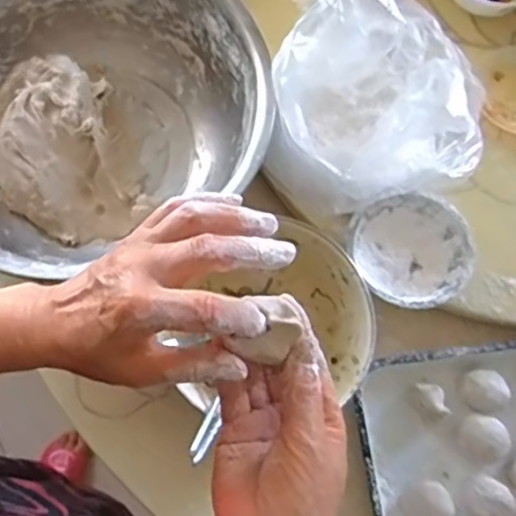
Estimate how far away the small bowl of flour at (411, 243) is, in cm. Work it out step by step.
Opposite edges: (347, 249), (476, 249)
Physical size ≈ 12.9 cm
Size in the image = 476 - 347 = 129 px
Focal length ≈ 620 px
Depth = focal length * physical size / size in the image = 620 * 12.9 / 129 = 62.0 cm
